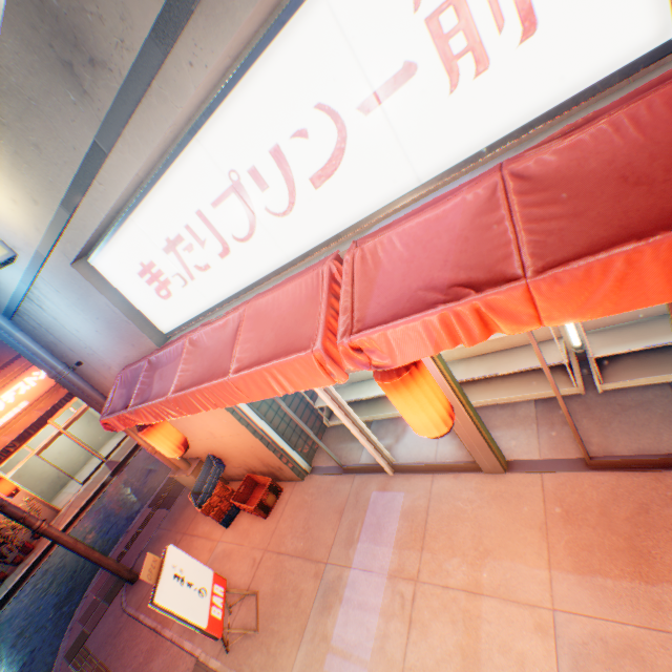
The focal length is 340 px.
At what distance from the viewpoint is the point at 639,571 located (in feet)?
10.3

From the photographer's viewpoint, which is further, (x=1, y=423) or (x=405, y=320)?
(x=1, y=423)

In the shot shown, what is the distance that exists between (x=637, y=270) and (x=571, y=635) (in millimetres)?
3542

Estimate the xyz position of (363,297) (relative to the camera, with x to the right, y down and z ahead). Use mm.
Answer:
(211, -291, 2549)

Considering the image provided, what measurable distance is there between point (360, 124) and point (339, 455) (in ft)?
19.0

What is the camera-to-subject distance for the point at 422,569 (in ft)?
13.9

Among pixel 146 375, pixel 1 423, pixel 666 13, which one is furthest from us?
pixel 1 423

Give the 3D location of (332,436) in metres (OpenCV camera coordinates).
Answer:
(-0.08, 2.19, 7.34)

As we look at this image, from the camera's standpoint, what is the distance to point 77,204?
12.6 ft

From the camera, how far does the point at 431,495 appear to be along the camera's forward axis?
16.2ft

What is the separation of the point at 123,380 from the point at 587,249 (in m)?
6.55

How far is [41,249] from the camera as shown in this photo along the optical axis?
4.68 m

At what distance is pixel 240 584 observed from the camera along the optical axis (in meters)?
5.75

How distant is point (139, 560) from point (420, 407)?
890 cm

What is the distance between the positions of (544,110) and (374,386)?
5170mm

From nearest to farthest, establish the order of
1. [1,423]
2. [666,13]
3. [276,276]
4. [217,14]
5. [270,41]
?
1. [666,13]
2. [217,14]
3. [270,41]
4. [276,276]
5. [1,423]

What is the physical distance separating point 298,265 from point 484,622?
4250mm

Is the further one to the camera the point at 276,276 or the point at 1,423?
the point at 1,423

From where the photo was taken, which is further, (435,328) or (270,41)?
(270,41)

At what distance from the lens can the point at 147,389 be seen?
193 inches

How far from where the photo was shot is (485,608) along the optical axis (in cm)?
359

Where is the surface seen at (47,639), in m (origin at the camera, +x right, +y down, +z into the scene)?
(-7.02, 7.41, 8.19)

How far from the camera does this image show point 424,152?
252cm
